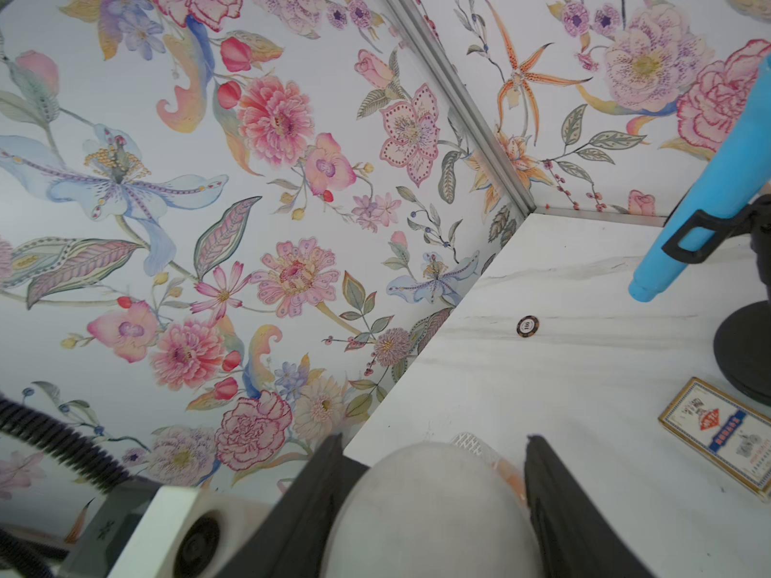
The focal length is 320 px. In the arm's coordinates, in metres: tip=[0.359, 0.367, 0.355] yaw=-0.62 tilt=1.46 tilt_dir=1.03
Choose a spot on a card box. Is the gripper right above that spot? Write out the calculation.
Card box: pixel (734, 440)
Going straight down, the gripper lands at: (436, 461)
Gap right in the image: about 0.104 m
Gap up in the image: about 0.117 m
Image right, in the arm's axes = (cos(yaw), sin(yaw)) = (cos(-0.62), sin(-0.62)) = (0.814, -0.581)
Image up, in the arm's axes = (-sin(yaw), cos(yaw)) = (0.581, 0.814)
Move = gap right * image right + gap up * image up = 0.104 * (0.814, -0.581) + 0.117 * (0.581, 0.814) = (0.153, 0.035) m
Goal = tip + move = (0.359, 0.367) + (0.153, 0.035) = (0.512, 0.402) m
Distance to move = sqrt(0.153^2 + 0.035^2) = 0.157 m
Lined up (within 0.02 m)? 0.157 >= 0.02, so no
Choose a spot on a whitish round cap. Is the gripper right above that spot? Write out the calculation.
Whitish round cap: pixel (432, 500)
Going straight down, the gripper lands at: (436, 461)
Gap right in the image: about 0.005 m
Gap up in the image: about -0.015 m
Image right, in the arm's axes = (cos(yaw), sin(yaw)) = (cos(-0.62), sin(-0.62)) = (0.814, -0.581)
Image up, in the arm's axes = (-sin(yaw), cos(yaw)) = (0.581, 0.814)
Move = gap right * image right + gap up * image up = 0.005 * (0.814, -0.581) + (-0.015) * (0.581, 0.814) = (-0.005, -0.015) m
Goal = tip + move = (0.359, 0.367) + (-0.005, -0.015) = (0.354, 0.352) m
Distance to move = sqrt((-0.005)^2 + (-0.015)^2) = 0.016 m
Lined up (within 0.02 m)? 0.016 < 0.02, so yes
